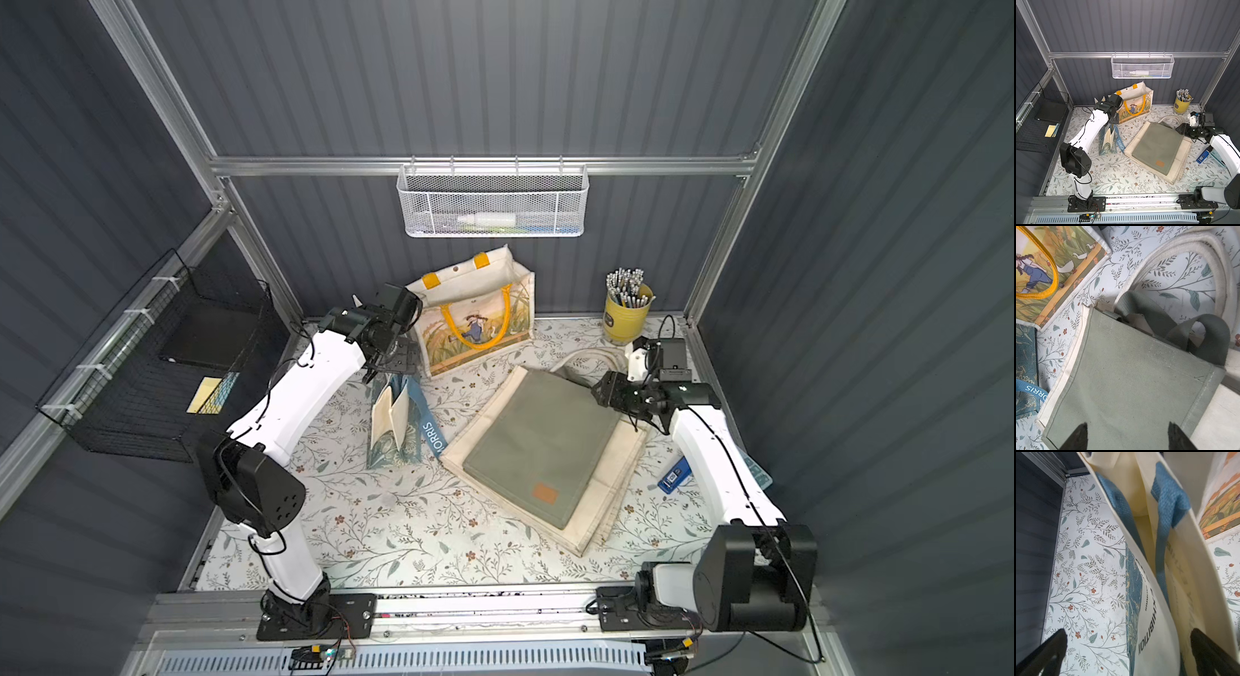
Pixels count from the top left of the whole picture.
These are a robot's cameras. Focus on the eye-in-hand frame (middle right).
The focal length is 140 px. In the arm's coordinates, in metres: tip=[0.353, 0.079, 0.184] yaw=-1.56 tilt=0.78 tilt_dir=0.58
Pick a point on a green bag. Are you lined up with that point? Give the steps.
Green bag: pixel (1130, 379)
Where the gripper would land, going straight down: (1168, 404)
Gap right in the picture ≈ -0.060 m
Gap up in the picture ≈ 0.030 m
Picture right, in the arm's axes = (cos(yaw), sin(yaw)) = (cos(-1.56), sin(-1.56)) = (0.011, -1.000)
Picture up, in the arm's axes = (-sin(yaw), cos(yaw)) = (1.000, 0.011)
Move = gap right * picture right + gap up * picture up = -0.060 * (0.011, -1.000) + 0.030 * (1.000, 0.011) = (0.029, 0.060) m
Target = tip + move = (0.353, 0.079) + (0.029, 0.060) = (0.382, 0.139) m
Distance to move = sqrt(0.029^2 + 0.060^2) = 0.067 m
Lined up (within 0.02 m)? 0.067 >= 0.02, so no
